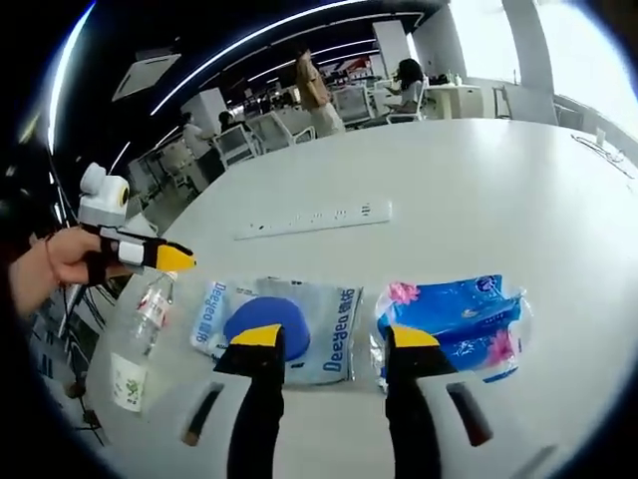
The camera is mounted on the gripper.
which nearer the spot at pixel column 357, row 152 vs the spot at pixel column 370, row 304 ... spot at pixel column 370, row 304
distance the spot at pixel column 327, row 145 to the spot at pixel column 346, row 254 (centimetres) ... 54.6
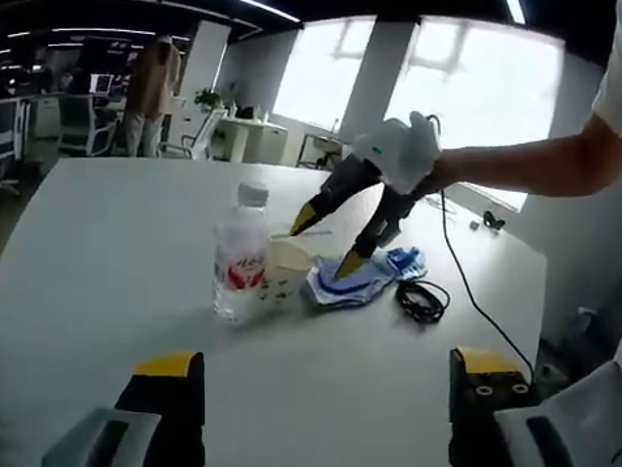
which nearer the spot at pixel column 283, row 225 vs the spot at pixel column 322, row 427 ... spot at pixel column 322, row 427
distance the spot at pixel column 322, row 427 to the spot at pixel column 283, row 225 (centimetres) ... 47.0
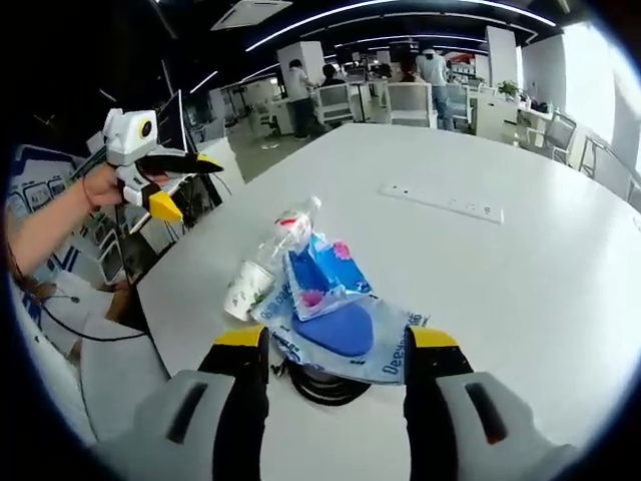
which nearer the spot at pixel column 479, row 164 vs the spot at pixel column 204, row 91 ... spot at pixel column 479, row 164
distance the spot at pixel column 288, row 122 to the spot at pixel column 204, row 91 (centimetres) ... 268.9
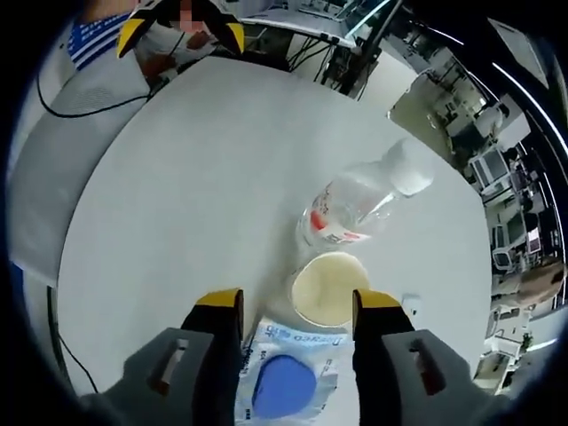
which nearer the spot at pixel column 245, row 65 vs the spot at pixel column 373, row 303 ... spot at pixel column 373, row 303
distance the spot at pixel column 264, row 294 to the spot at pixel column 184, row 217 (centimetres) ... 13.5
